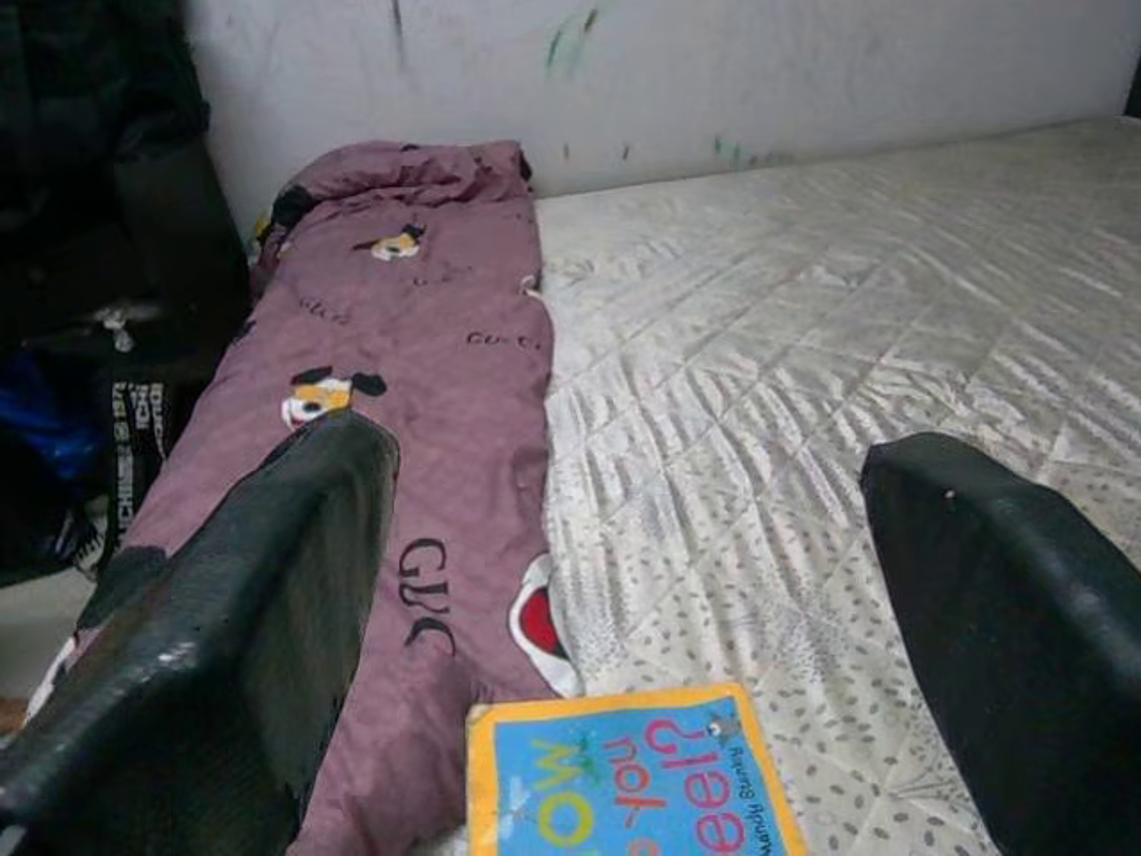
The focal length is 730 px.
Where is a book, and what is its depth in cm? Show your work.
Pixel: (639, 774)
Endpoints: (469, 770), (774, 770)
Size in pixels = 774 - 469 = 305 px
Real size: about 18.5 cm
Depth = focal length * real size / size in pixels = 730 * 18.5 / 305 = 44.3 cm
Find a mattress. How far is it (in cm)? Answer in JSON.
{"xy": [762, 325], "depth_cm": 91.5}
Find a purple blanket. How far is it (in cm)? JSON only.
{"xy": [402, 316], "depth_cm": 99.5}
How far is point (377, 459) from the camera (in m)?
0.09
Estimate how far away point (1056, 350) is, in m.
0.80
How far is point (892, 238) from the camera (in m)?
1.11
